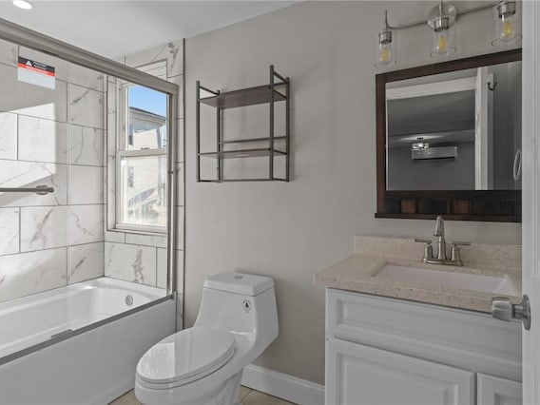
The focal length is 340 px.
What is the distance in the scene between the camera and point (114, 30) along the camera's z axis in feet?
7.41

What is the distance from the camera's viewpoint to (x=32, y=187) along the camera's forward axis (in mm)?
1846

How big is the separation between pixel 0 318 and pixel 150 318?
79 cm

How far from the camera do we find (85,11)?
2.03 m

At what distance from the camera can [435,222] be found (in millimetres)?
1588

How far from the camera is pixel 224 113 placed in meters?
2.20

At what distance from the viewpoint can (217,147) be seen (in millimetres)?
2242

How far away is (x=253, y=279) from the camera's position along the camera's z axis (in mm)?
1974

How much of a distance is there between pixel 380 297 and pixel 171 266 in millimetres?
1638

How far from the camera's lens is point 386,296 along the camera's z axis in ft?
3.95

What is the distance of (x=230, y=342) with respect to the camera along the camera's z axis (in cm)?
166

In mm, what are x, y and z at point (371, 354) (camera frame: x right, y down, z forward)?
(366, 548, 1226)

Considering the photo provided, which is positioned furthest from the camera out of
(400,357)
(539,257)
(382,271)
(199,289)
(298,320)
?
(199,289)

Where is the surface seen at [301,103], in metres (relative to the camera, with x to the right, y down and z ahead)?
(0.18, -0.57, 1.93)

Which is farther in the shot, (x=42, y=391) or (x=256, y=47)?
(x=256, y=47)

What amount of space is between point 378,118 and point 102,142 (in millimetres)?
1795

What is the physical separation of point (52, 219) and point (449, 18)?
7.46 ft

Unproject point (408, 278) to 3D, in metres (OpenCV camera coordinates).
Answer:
(0.63, 0.34, 1.53)

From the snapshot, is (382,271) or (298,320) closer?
(382,271)

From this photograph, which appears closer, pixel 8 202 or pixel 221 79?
pixel 8 202

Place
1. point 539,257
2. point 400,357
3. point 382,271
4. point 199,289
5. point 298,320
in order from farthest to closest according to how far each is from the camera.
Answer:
point 199,289
point 298,320
point 382,271
point 400,357
point 539,257

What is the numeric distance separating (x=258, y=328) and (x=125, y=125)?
5.60 ft

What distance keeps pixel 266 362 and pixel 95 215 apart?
147 cm
